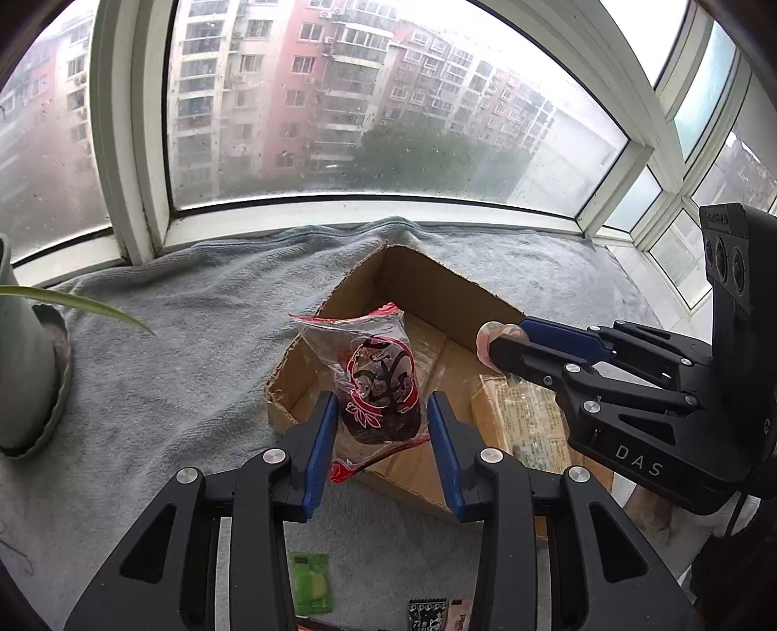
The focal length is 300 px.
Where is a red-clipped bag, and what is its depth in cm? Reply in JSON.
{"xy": [365, 351], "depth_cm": 11.3}
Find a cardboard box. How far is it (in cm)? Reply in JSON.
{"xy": [446, 309], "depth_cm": 26.1}
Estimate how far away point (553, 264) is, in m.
0.455
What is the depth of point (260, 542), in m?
0.046
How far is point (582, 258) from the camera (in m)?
0.532
